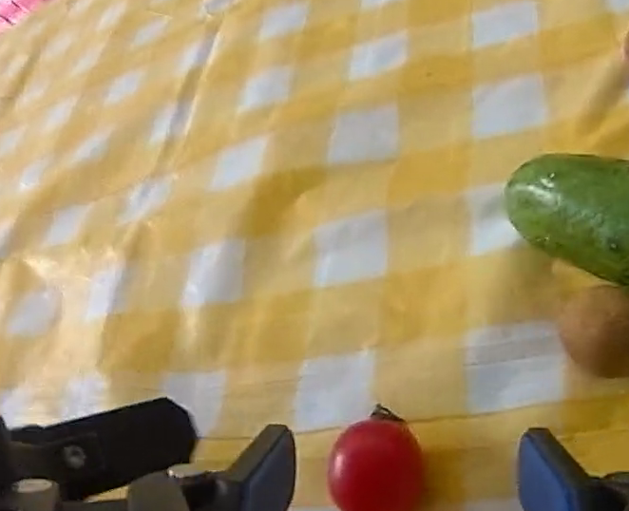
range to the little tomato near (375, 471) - 18.9 centimetres.
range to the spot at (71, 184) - 40.5 centimetres.
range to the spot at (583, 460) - 17.8 centimetres.
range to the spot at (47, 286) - 35.9 centimetres.
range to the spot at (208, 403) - 25.8 centimetres.
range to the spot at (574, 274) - 21.1 centimetres.
